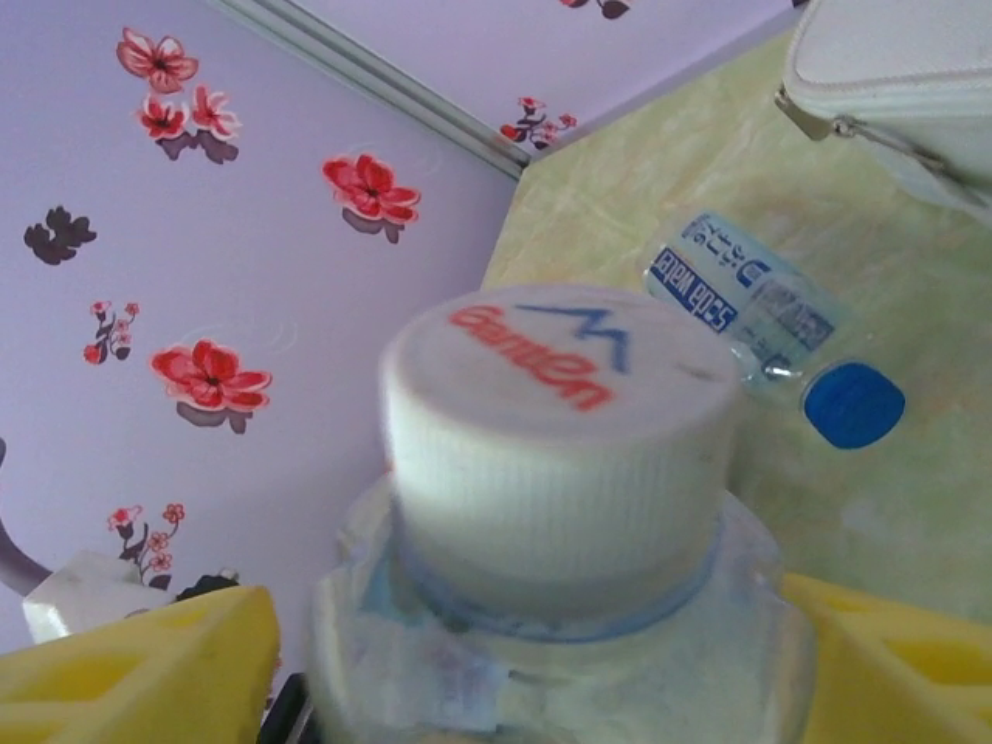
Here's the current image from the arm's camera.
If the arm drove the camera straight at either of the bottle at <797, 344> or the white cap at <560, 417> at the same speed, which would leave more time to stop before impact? The bottle.
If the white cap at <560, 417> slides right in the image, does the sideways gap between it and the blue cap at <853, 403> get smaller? Yes.
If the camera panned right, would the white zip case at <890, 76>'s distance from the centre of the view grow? No.
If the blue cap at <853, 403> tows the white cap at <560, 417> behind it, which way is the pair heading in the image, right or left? Right.
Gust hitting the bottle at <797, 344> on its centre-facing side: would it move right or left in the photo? Right.
